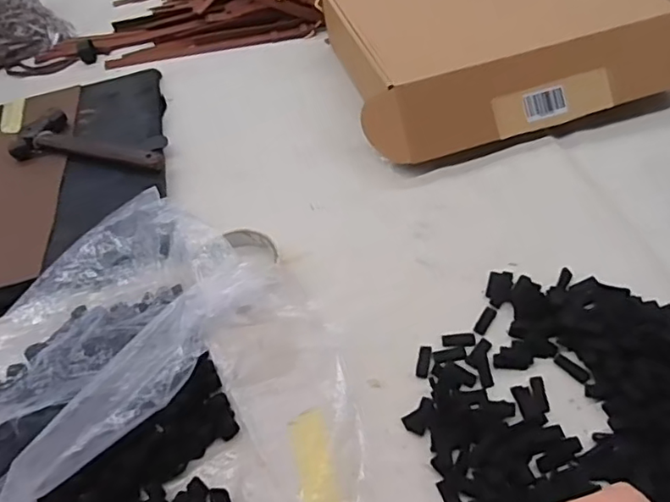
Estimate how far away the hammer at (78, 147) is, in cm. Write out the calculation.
Edges: (9, 147), (164, 160)
Real span parallel to the image plane ≈ 18.1 cm
Span in pixels = √((164 − 9)² + (160 − 147)²) = 156 px
Focal length ≈ 580 px
Depth = focal length × real span ÷ span in pixels = 580 × 18.1 ÷ 156 = 67.3 cm
